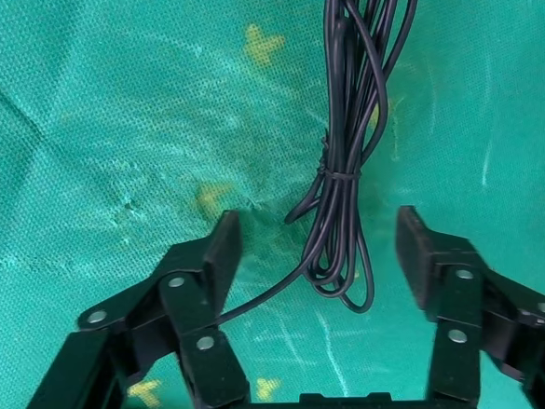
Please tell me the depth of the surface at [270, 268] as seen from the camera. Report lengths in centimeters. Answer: approximately 17.3 cm
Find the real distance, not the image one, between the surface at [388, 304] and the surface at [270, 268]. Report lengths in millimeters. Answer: approximately 70 mm
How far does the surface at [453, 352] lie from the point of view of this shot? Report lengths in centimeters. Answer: approximately 8.4 cm
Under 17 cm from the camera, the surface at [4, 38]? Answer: yes
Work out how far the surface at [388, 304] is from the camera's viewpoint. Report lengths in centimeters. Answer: approximately 20.3 cm
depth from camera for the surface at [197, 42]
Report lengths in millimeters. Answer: approximately 138 mm
